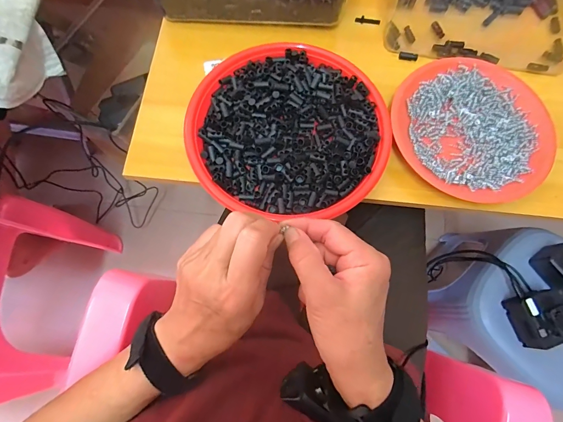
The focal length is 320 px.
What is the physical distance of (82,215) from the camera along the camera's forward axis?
926 mm

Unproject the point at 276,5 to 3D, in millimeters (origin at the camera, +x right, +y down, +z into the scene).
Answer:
(-6, -270, 421)

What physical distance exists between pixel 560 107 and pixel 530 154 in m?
0.113

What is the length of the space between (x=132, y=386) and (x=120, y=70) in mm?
751

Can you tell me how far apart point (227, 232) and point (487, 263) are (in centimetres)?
56.4

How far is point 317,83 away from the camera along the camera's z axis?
15.36 inches

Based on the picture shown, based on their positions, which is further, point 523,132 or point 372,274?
point 523,132

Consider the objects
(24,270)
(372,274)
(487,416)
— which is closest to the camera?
(372,274)

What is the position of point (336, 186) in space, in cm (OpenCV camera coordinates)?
(6.3, -2.8, 36.7)

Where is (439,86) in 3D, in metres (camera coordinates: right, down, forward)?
(0.204, -0.161, 0.415)

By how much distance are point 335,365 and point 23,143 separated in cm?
114.5

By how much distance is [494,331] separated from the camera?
0.543 meters

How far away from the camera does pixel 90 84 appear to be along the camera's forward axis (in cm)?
75.1

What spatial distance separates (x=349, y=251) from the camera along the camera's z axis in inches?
9.27

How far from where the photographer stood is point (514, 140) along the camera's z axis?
0.396m

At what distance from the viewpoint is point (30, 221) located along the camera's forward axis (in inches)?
24.71

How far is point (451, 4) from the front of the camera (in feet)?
1.538

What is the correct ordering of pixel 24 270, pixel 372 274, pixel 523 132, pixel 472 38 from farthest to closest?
pixel 24 270, pixel 472 38, pixel 523 132, pixel 372 274

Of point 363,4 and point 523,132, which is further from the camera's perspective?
point 363,4

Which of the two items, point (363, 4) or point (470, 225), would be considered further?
point (470, 225)

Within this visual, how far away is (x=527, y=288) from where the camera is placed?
1.824ft

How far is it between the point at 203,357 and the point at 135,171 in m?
0.251

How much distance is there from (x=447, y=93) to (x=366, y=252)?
299 millimetres
